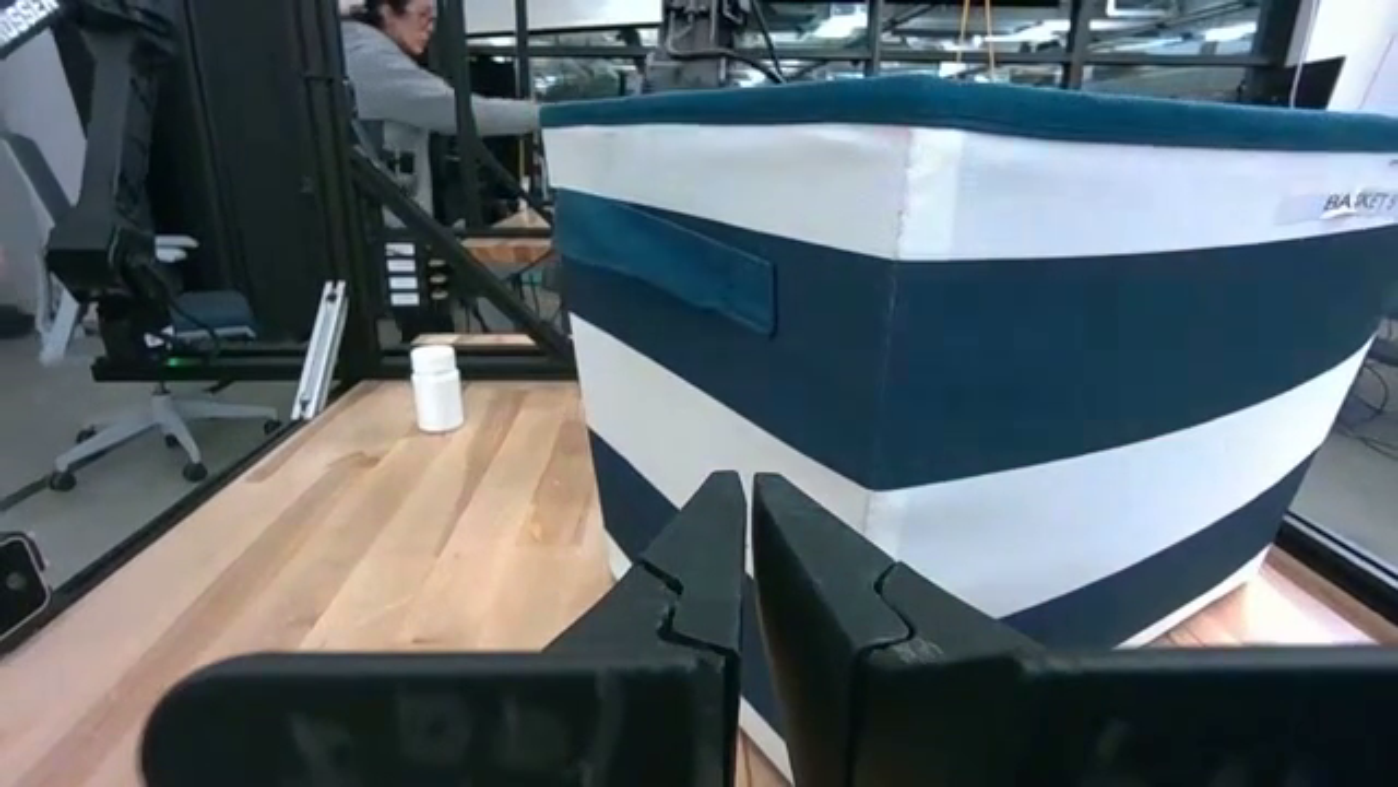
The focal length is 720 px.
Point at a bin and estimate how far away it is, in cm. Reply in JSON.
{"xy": [986, 394], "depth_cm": 19.3}
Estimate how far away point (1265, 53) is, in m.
3.52
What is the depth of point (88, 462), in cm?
235.1
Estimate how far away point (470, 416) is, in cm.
67.2
